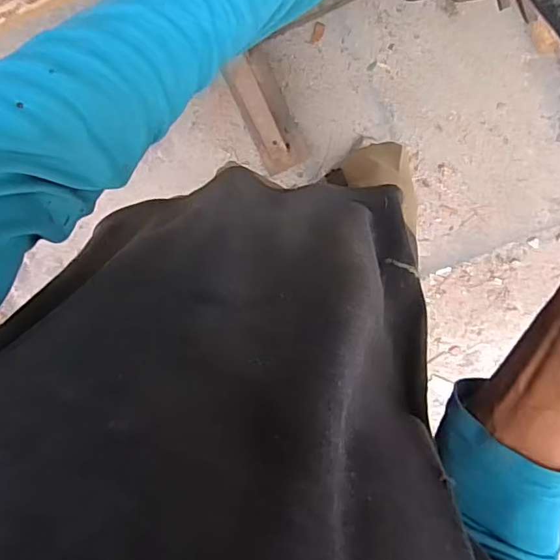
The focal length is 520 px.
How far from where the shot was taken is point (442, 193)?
124.8cm

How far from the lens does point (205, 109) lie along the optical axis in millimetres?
1221

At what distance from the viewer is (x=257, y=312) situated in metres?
0.280

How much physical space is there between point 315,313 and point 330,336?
0.075 ft

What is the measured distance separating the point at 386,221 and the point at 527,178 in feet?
2.782

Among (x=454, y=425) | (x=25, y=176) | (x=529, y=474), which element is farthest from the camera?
(x=454, y=425)

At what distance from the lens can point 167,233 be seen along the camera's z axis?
399 millimetres

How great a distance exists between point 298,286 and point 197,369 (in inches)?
4.83

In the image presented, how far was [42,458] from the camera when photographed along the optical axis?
16.3 cm

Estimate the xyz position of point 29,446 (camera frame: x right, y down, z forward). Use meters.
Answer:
(-0.074, 0.048, 0.166)

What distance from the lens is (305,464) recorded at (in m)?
0.192

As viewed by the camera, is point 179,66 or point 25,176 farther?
point 179,66

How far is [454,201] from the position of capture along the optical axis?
1248 millimetres

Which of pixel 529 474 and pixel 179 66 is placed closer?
pixel 179 66

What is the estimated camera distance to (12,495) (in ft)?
0.495

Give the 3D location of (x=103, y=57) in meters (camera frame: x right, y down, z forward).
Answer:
(-0.095, -0.120, 0.268)

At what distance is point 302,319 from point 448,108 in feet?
3.550

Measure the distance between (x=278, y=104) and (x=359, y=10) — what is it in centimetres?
29.4

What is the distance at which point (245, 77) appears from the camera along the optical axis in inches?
41.12

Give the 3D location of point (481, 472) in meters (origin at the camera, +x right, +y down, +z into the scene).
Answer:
(0.129, 0.120, 0.353)

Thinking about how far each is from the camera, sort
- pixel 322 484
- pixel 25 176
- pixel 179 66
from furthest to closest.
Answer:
pixel 179 66, pixel 25 176, pixel 322 484

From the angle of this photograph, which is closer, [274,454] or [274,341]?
[274,454]

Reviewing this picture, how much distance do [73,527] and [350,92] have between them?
1.200m
